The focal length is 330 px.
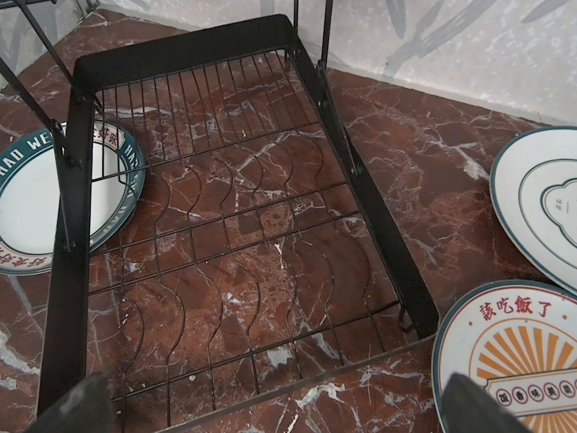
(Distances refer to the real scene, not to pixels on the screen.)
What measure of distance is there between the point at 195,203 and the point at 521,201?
356 mm

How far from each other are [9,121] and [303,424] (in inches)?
21.08

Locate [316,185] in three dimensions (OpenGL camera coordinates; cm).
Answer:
(3.1, 3.5, -39.3)

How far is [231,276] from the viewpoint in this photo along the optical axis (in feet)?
1.13

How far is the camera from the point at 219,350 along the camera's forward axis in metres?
0.31

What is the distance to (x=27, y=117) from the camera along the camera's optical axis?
0.46 metres

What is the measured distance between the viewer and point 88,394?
0.09 meters

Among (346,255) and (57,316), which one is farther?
(346,255)

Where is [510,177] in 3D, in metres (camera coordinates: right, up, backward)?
(0.241, 0.040, -0.375)

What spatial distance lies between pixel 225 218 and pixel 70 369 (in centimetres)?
18.6

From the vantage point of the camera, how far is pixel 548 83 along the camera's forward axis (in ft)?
1.40

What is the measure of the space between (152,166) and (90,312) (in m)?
0.16

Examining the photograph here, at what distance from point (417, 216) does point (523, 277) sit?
107mm

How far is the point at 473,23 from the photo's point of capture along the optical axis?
410 millimetres

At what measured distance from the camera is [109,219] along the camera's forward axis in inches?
14.24

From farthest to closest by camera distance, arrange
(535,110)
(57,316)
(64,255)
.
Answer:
(535,110)
(64,255)
(57,316)

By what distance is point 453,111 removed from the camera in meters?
0.44

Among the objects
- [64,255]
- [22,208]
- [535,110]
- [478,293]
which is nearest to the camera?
[64,255]

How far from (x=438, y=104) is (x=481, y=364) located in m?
0.30

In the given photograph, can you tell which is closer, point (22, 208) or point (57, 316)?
point (57, 316)

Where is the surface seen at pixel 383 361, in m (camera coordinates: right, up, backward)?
(0.082, -0.118, -0.305)

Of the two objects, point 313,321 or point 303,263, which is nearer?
point 313,321

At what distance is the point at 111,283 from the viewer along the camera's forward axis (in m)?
0.34
